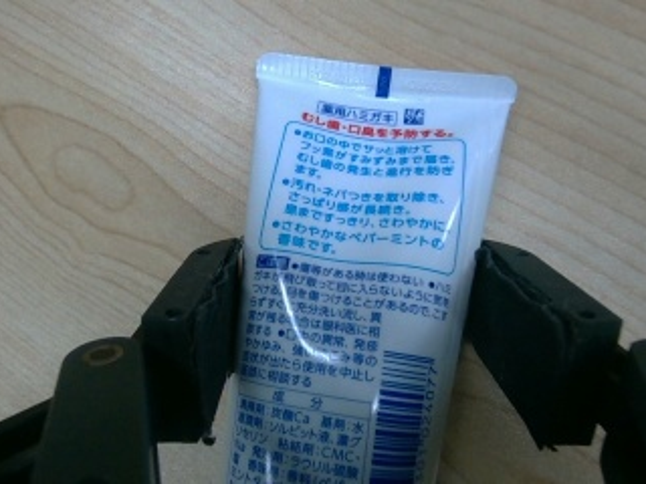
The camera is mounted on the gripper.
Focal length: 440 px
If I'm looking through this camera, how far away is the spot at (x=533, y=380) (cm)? I'd say 7.1 centimeters.
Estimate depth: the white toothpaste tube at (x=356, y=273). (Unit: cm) 8.8 centimeters.
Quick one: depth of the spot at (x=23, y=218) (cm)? That's 11.3 centimeters.
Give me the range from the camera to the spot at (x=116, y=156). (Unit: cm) Roughly 11.3 centimeters from the viewpoint.
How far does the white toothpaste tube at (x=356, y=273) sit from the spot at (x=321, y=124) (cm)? Just about 3.7 centimeters.
